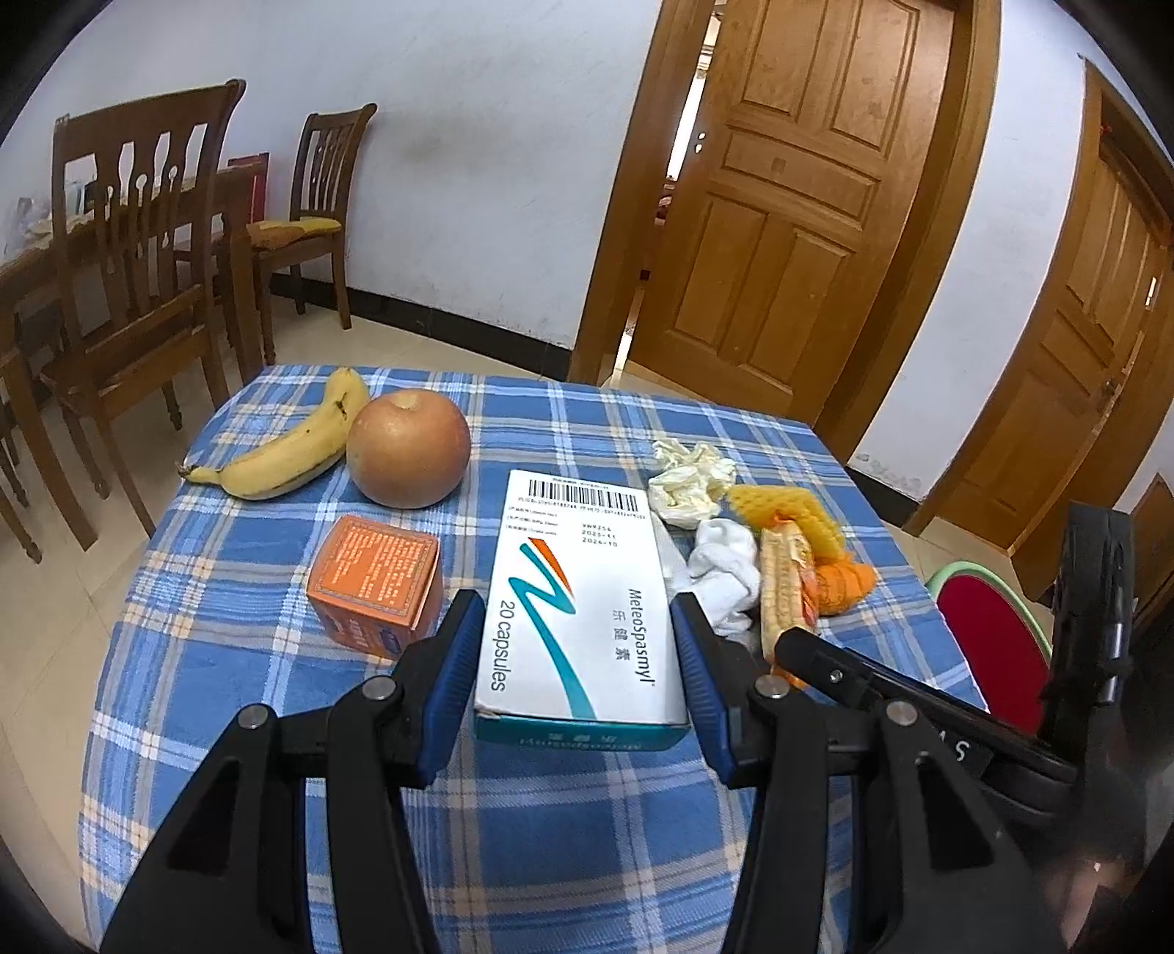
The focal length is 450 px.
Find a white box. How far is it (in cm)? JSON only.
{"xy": [577, 667], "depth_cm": 9.9}
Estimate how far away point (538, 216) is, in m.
1.230
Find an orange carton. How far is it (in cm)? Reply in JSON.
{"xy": [373, 588], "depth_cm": 16.1}
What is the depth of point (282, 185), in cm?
128.9
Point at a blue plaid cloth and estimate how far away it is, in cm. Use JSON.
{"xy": [536, 849], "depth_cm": 13.3}
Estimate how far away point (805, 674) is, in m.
0.161
